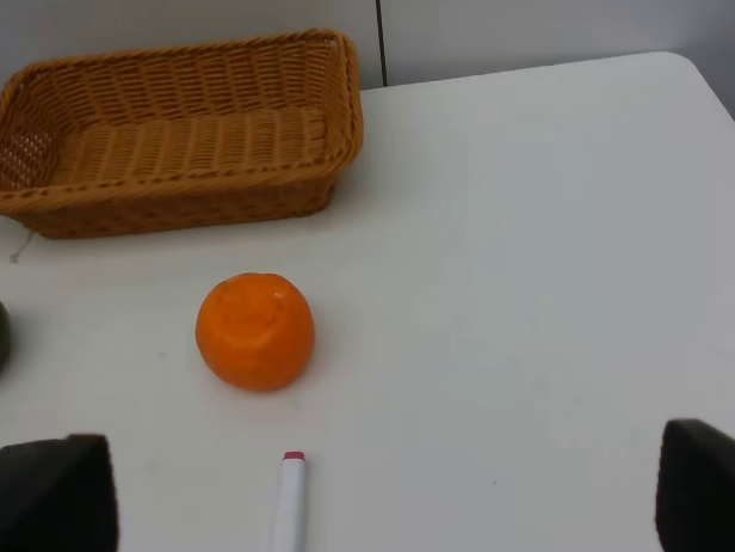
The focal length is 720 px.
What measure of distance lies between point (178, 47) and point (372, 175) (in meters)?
0.204

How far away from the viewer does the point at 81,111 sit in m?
0.659

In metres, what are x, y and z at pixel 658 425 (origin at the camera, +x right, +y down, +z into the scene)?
(0.164, 0.085, 0.411)

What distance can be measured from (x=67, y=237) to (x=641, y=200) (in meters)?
0.436

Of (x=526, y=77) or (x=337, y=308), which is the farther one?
(x=526, y=77)

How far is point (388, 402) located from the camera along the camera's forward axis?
0.439 metres

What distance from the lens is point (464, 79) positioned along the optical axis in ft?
2.176

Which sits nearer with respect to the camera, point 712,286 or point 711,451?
point 711,451

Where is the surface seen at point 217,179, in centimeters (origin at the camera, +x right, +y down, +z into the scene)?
(-10.0, -6.4, 47.9)

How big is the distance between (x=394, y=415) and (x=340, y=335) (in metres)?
0.072

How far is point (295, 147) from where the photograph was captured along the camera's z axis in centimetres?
61.9

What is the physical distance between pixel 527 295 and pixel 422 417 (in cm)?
11.7

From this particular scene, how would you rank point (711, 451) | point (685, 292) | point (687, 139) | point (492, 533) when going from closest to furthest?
point (711, 451) → point (492, 533) → point (685, 292) → point (687, 139)

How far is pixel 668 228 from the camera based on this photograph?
20.17 inches

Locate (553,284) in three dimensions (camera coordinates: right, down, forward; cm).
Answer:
(12.5, 0.6, 48.9)

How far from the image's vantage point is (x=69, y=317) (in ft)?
1.688

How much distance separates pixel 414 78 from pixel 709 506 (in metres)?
0.635

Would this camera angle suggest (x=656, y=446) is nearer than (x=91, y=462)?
No

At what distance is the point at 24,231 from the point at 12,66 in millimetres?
203

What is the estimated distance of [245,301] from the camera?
435mm

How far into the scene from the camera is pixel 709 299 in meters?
0.467

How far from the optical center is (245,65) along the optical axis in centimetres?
63.1

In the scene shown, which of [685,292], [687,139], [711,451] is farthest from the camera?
[687,139]
